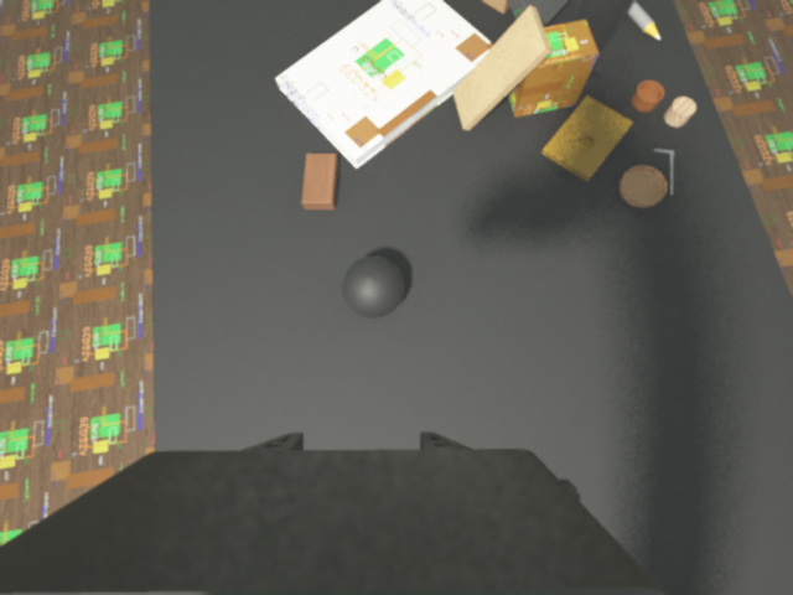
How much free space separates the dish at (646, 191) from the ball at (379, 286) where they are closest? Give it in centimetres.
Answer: 28.0 cm
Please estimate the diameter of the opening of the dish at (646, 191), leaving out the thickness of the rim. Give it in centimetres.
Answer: 4.8 cm
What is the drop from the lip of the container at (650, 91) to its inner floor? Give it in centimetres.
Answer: 1.3 cm
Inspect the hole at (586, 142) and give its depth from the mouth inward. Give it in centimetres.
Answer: 0.7 cm
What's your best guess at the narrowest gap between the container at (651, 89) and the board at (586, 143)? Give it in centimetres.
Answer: 2.6 cm
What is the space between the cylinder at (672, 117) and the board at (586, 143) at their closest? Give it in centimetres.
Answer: 4.4 cm
